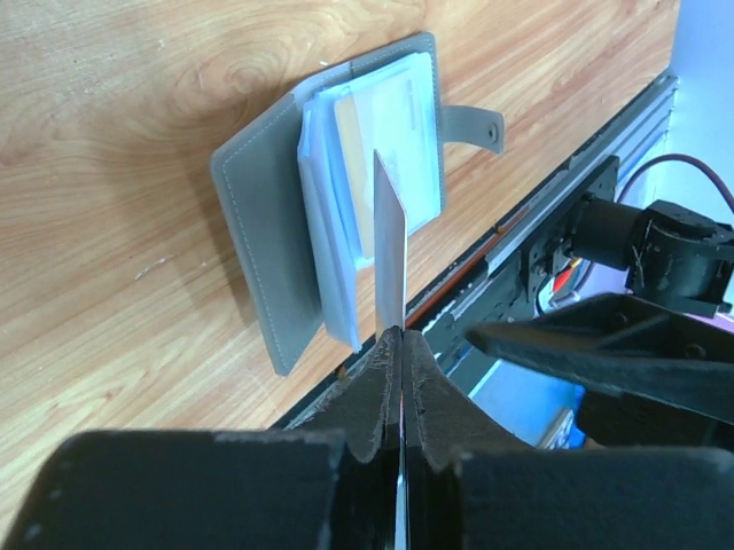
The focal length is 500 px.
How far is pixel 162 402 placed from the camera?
216mm

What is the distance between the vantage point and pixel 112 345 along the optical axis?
192mm

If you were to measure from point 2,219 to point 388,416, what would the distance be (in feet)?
0.452

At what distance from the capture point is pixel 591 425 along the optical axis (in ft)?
0.652

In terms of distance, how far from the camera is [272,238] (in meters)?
0.214

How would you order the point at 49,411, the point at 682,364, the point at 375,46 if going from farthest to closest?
the point at 375,46 → the point at 49,411 → the point at 682,364

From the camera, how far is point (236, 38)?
18.6 cm

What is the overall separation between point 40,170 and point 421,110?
0.554 feet

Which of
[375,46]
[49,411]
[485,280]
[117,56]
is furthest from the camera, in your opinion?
[485,280]

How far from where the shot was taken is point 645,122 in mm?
576

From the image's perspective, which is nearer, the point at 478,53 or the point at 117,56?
the point at 117,56

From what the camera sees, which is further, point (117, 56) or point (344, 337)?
point (344, 337)

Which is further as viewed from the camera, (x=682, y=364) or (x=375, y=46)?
(x=375, y=46)

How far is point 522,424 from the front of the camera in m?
0.607

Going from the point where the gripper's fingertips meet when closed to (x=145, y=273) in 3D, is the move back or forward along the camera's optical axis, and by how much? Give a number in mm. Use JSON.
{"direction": "forward", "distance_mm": 42}

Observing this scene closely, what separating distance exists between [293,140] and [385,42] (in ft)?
0.241

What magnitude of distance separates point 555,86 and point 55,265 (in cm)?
35.5

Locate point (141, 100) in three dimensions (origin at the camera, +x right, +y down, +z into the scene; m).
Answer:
(-0.074, -0.058, 0.170)

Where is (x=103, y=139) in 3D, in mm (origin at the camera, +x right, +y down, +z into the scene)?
(-84, -44, 166)

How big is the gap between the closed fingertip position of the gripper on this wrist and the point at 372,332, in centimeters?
16.0

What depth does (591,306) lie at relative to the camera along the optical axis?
0.182m

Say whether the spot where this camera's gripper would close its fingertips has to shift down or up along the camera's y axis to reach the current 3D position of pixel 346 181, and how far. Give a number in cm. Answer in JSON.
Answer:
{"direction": "up", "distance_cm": 6.3}

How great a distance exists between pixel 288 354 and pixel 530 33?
0.264 metres

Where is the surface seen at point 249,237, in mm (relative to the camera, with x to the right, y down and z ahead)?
(-47, -15, 204)

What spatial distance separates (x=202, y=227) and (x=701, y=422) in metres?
0.197

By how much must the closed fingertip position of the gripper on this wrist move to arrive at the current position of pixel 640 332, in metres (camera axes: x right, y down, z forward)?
(0.085, 0.001, 0.016)

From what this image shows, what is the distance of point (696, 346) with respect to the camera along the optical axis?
0.158 metres
